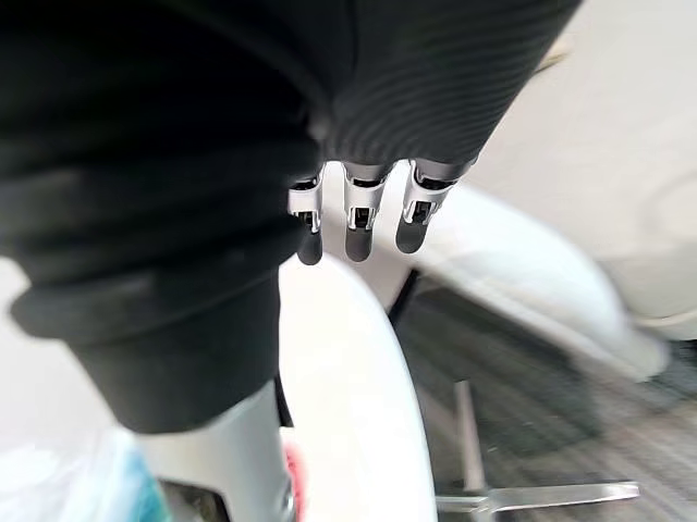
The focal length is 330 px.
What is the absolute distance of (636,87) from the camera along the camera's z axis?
0.838 ft

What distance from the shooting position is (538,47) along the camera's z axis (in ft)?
0.174

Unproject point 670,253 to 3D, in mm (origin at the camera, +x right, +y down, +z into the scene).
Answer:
(234, -14, 228)

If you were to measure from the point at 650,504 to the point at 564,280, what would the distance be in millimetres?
446

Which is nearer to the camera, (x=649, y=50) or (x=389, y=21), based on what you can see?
(x=389, y=21)

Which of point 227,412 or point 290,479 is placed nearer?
point 227,412

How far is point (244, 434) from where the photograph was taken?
63 mm

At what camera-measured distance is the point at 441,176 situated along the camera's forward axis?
10.2 centimetres

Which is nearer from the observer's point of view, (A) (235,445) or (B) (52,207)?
(B) (52,207)

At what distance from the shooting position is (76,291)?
1.67 inches

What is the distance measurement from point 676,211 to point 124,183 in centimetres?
32.1

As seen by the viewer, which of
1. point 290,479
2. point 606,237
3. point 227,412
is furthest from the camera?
point 606,237

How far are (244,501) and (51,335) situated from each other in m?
0.049

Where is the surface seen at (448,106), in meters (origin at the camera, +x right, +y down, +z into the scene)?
(0.020, -0.031, 0.061)

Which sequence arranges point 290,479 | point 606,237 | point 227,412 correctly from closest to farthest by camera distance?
point 227,412, point 290,479, point 606,237

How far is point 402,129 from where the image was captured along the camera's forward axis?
66mm

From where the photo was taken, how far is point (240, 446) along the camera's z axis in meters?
0.063

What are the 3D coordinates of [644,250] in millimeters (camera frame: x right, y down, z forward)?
(222, -17, 237)

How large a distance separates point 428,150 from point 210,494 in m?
0.086

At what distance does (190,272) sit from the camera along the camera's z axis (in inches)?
1.81

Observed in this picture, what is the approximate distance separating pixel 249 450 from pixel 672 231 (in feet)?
1.002

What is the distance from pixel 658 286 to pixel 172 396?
31.8 cm

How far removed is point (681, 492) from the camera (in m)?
0.413
